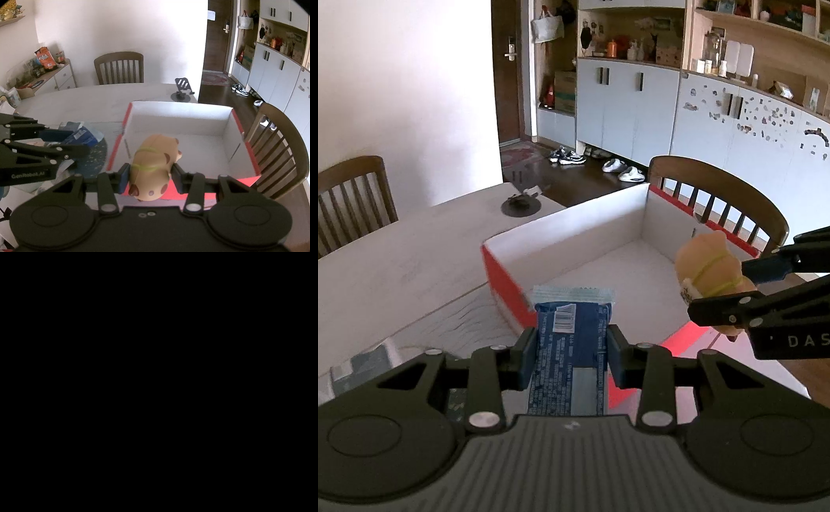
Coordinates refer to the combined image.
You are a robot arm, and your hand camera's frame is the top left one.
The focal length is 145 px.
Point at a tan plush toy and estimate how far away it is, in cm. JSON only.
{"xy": [155, 161], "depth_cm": 11.5}
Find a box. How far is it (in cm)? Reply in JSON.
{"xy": [182, 112], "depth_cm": 35.6}
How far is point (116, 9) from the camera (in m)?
0.829
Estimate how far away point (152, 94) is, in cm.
51.5
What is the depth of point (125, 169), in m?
0.113
